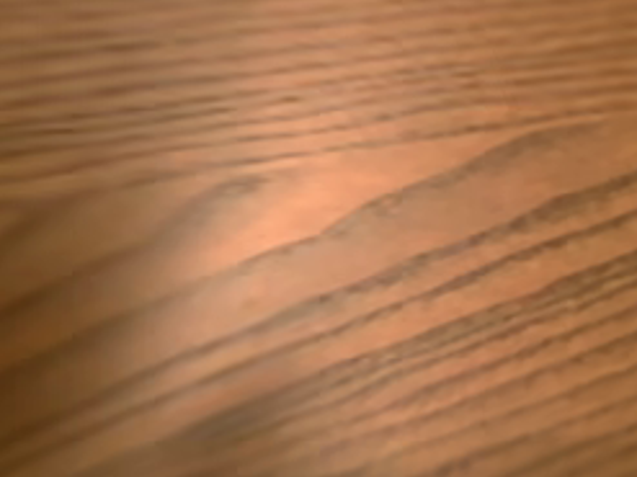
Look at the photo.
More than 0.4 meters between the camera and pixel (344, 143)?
No.
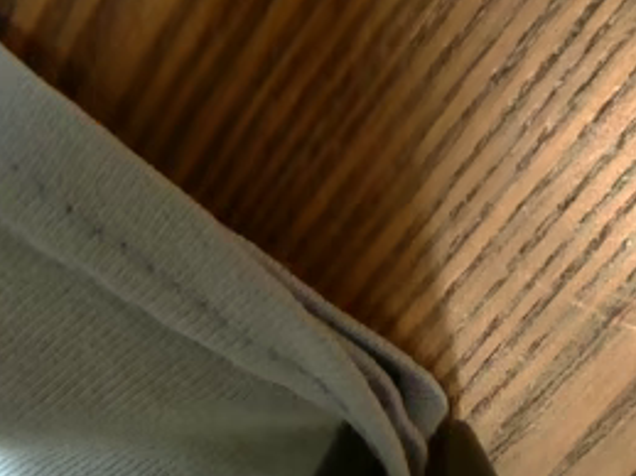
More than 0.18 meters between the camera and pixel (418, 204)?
No.
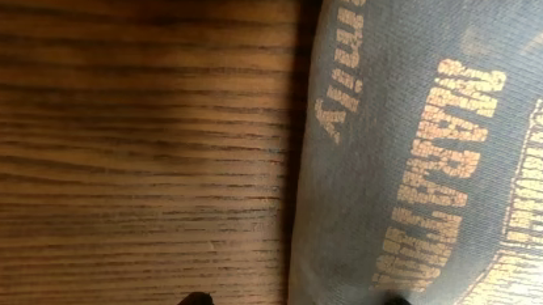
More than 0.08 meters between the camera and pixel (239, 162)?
Yes.
